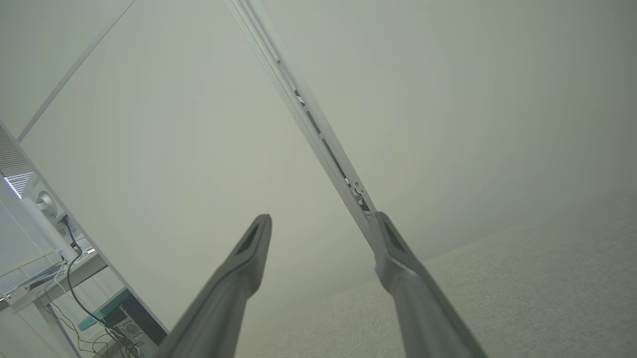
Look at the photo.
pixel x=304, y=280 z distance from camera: 0.80 m.
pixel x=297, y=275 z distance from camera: 0.80 m.
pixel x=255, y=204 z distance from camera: 0.75 m.
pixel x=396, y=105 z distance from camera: 0.60 m.
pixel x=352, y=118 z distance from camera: 0.63 m.
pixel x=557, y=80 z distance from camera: 0.51 m.
